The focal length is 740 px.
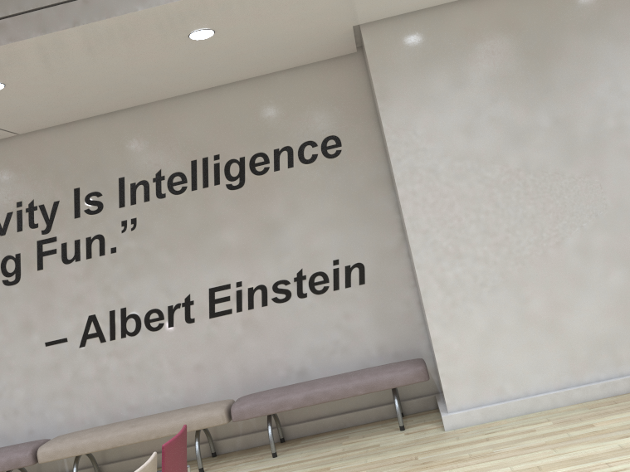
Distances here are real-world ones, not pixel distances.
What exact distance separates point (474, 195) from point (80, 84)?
134 inches

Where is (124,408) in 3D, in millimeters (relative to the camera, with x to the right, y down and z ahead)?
(-1889, 1711, 7340)

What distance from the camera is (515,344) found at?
613cm

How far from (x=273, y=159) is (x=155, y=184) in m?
1.19

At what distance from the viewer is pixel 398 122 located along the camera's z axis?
624 cm

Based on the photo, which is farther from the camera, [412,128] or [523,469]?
[412,128]

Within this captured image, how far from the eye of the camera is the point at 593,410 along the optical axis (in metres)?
5.74

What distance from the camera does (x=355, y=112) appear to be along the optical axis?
712cm

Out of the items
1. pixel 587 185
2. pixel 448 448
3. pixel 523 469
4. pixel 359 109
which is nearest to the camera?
pixel 523 469

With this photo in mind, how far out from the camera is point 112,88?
6.51m

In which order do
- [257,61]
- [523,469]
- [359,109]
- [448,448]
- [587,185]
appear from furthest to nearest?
[359,109] > [257,61] > [587,185] > [448,448] > [523,469]

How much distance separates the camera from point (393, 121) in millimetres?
6242

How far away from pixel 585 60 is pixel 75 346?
546 centimetres

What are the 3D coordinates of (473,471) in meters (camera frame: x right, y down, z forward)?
(1.09, 1.61, 4.98)

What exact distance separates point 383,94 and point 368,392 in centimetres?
262

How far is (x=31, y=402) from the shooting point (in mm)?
7434

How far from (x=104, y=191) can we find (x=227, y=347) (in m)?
1.97

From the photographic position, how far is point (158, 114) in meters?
7.32

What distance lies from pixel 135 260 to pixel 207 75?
197 cm

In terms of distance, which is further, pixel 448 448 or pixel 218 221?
pixel 218 221

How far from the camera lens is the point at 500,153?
615 centimetres

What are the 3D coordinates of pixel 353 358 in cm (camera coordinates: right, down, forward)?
(37, 119, 712)

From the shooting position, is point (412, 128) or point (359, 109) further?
point (359, 109)
